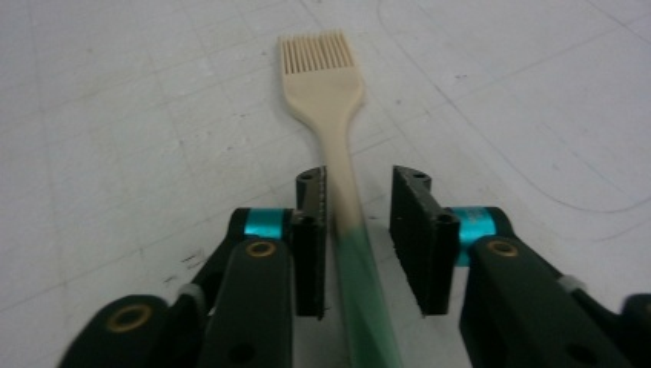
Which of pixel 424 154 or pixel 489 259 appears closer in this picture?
pixel 489 259

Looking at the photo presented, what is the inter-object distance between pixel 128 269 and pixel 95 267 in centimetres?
1.1

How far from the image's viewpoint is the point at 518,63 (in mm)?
144

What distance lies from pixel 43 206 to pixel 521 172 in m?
0.169

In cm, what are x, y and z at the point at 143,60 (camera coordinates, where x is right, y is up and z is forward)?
(-8.2, 5.6, 15.1)

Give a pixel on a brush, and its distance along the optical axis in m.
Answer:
(332, 123), 0.126 m

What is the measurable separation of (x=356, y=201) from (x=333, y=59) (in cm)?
6.6

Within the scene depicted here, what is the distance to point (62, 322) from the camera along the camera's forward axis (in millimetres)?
98

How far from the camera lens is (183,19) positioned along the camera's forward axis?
0.537 feet

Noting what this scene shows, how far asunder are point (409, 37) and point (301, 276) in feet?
0.417

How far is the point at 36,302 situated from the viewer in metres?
0.101

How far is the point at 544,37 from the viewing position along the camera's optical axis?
0.498 ft

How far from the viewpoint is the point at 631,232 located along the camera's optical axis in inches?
4.20

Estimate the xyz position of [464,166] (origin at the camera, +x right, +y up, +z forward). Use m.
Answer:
(0.050, 0.006, 0.120)

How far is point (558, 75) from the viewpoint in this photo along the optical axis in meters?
0.140

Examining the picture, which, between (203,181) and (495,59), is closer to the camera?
(203,181)

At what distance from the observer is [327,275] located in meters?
0.103
